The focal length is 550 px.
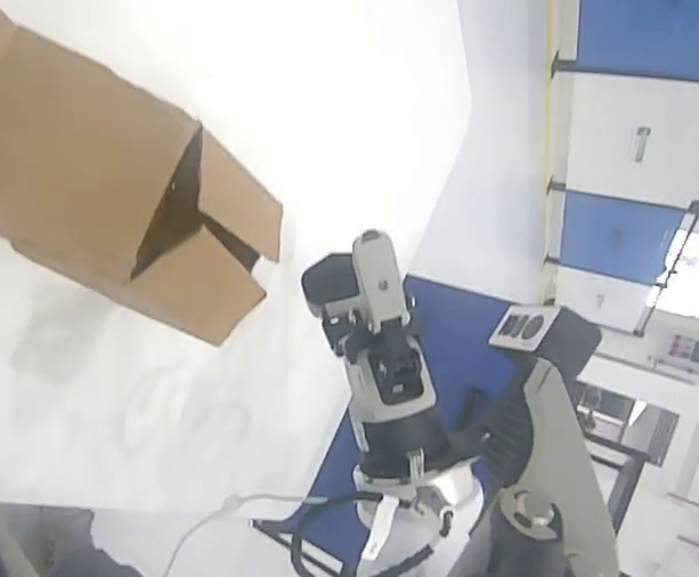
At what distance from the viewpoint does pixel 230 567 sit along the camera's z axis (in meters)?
2.007

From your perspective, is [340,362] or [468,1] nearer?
[340,362]

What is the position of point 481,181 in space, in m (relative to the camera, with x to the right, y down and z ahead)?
(0.749, -0.609, 3.404)

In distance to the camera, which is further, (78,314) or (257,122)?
(257,122)

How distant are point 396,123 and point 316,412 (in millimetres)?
319

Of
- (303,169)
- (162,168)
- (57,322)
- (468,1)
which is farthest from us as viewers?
(468,1)

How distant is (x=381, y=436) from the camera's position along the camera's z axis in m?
0.335

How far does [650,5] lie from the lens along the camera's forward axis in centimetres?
329.1

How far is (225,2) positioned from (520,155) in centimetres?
388.7

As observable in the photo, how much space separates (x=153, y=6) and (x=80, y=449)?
0.259m

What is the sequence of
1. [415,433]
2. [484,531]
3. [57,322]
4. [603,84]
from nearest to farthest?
[484,531]
[57,322]
[415,433]
[603,84]

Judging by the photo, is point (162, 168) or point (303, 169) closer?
point (162, 168)

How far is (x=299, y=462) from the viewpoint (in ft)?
2.003

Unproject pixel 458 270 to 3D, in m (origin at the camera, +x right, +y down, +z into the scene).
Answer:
(0.658, -0.102, 3.548)

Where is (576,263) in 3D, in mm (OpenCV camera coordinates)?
(2123, -218, 5652)

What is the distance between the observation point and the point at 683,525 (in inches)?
243.92

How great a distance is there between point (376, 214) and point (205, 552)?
5.373ft

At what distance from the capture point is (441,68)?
0.654 metres

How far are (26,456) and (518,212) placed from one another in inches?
174.80

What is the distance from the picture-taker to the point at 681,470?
19.870 ft

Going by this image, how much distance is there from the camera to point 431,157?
707mm

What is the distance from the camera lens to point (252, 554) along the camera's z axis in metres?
2.170

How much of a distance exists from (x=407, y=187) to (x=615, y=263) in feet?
17.378
